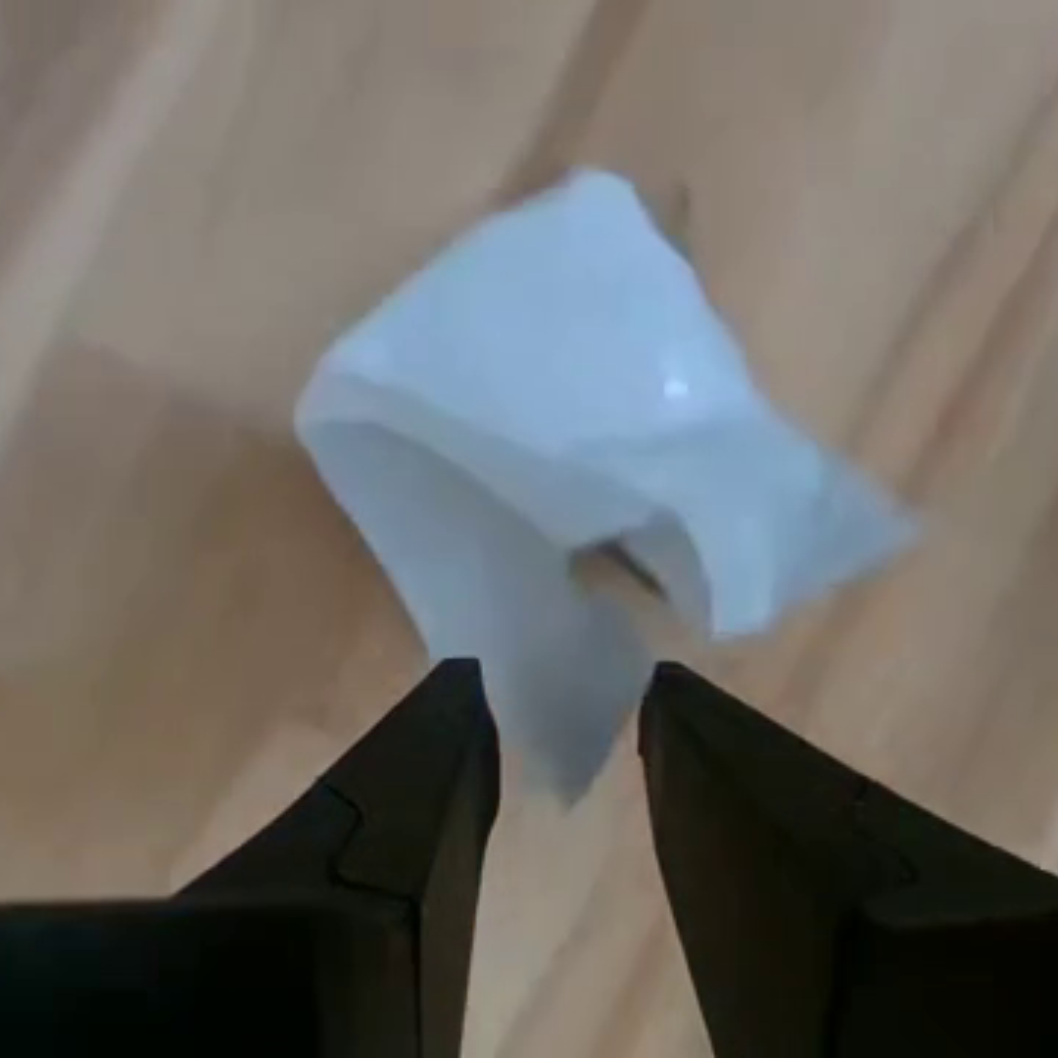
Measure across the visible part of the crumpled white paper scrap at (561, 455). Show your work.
Actual size ≈ 6.9 cm
Edges: (410, 277), (718, 640)
Size in pixels = sqrt((718 - 410)^2 + (640 - 277)^2) = 476 px
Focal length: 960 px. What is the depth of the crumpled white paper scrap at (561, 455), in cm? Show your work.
Distance = focal length * actual size / size in pixels = 960 * 6.9 / 476 = 13.9 cm
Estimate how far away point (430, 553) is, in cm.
13.4
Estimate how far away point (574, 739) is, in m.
0.141
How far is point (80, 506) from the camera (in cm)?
12.4
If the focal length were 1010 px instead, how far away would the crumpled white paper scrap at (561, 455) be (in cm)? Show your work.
Distance = focal length * actual size / size in pixels = 1010 * 6.9 / 476 = 14.6 cm
